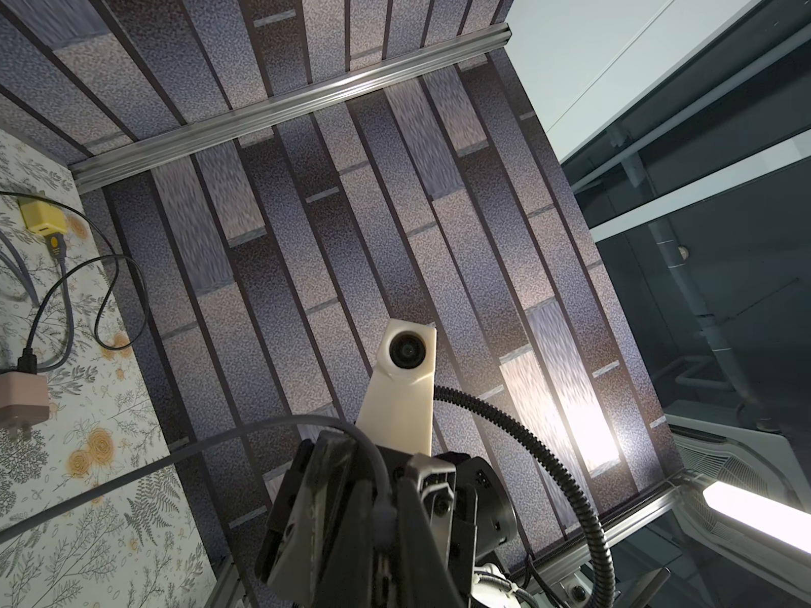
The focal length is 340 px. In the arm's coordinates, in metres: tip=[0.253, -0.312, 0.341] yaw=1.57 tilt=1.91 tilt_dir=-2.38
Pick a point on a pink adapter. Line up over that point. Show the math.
Pink adapter: pixel (16, 399)
Where the gripper would land: left of the image
Error right in the image: about -0.200 m (as if seen from straight overhead; perspective puts the point's pixel right of the landing spot)
Error up in the image: about 0.229 m
Image right, in the arm's axes = (cos(yaw), sin(yaw)) = (cos(1.57), sin(1.57)) = (0.001, 1.000)
Image up, in the arm's axes = (-sin(yaw), cos(yaw)) = (-1.000, 0.001)
Move = error right * image right + error up * image up = -0.200 * (0.001, 1.000) + 0.229 * (-1.000, 0.001) = (-0.229, -0.200) m
Goal = tip + move = (0.253, -0.312) + (-0.229, -0.200) = (0.024, -0.512) m
Distance to move = sqrt((-0.229)^2 + (-0.200)^2) = 0.304 m
Lined up before moving (within 0.02 m)? 0.304 >= 0.02, so no
